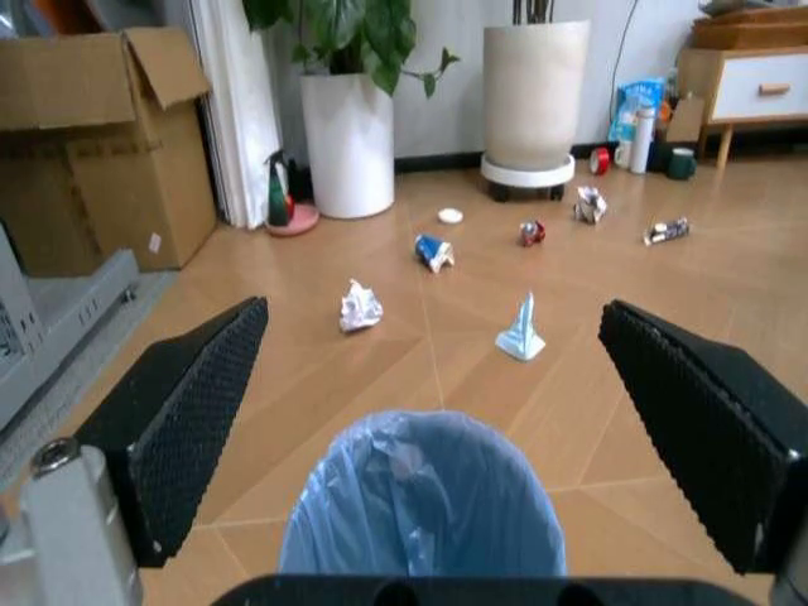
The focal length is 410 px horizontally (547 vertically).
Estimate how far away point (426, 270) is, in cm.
128.0
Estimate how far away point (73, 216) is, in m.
1.29
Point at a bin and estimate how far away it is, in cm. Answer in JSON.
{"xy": [423, 506], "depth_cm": 46.3}
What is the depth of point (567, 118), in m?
1.55
